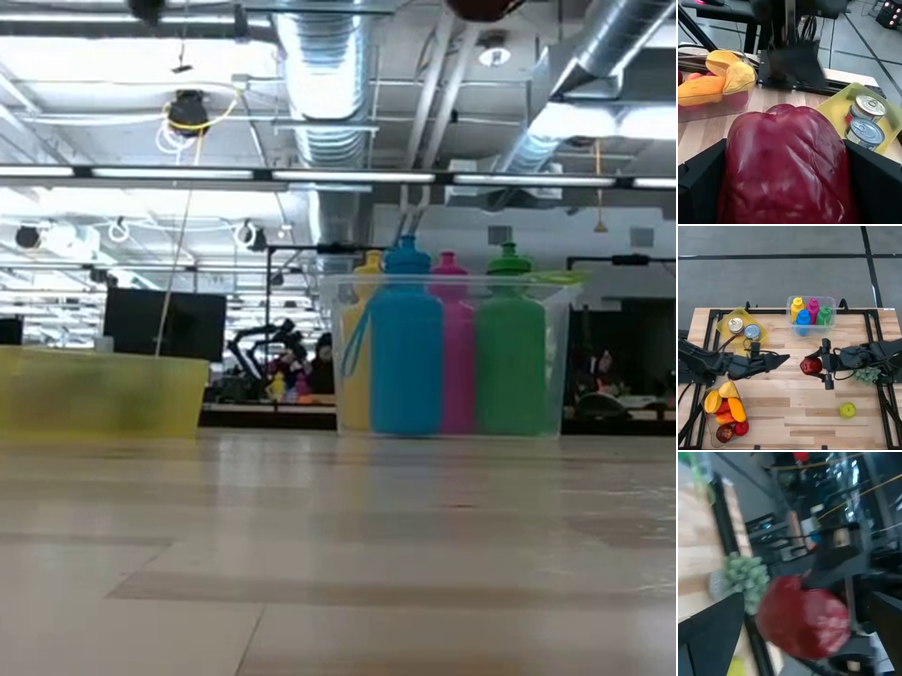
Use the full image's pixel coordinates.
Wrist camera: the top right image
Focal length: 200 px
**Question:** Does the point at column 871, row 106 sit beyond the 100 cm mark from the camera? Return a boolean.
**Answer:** false

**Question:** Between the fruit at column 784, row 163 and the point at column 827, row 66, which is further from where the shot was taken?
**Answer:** The farther one is the point at column 827, row 66.

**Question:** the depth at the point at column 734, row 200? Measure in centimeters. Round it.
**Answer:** It's about 7 cm away.

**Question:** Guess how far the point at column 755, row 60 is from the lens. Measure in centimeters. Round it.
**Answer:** It's about 74 cm away.

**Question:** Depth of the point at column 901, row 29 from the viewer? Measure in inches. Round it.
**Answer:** Estimated at 180 in.

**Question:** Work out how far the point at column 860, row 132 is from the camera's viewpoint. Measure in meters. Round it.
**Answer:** About 0.50 m from the camera.

